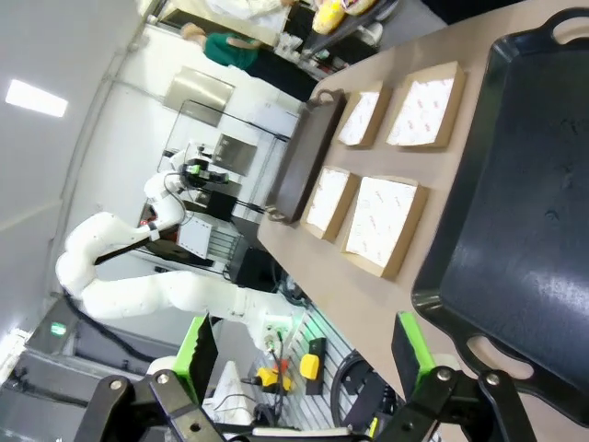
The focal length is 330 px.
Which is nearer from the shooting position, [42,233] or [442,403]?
[442,403]

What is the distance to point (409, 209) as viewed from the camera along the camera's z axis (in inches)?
17.81

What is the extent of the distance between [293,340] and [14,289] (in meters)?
3.320

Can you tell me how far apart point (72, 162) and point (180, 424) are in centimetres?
430.5

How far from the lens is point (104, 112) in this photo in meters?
3.652

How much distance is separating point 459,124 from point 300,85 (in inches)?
100.61

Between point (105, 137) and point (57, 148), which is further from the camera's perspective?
point (105, 137)

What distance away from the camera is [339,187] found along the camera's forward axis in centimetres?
67.1

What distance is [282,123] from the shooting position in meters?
4.326

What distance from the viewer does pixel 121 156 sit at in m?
3.839

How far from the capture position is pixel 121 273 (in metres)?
3.969

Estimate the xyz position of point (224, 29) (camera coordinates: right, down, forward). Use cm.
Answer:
(-99.7, -277.6, 400.1)

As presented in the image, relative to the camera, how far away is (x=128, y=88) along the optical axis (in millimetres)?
3701

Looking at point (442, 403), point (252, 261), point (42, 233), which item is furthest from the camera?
point (42, 233)

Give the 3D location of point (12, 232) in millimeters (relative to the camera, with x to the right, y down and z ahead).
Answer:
(-2640, 35, 2308)

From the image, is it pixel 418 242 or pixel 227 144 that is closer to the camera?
pixel 418 242

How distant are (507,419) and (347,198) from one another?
1.879ft

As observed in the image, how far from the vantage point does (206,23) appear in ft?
12.999

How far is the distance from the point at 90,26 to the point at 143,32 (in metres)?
1.450

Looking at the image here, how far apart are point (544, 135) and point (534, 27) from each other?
188 mm

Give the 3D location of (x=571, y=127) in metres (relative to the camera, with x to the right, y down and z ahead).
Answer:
(0.289, -0.106, 0.253)

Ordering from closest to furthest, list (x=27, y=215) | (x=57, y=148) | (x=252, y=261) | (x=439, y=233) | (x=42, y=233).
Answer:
(x=439, y=233) < (x=252, y=261) < (x=27, y=215) < (x=57, y=148) < (x=42, y=233)

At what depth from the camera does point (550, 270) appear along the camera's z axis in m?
0.248
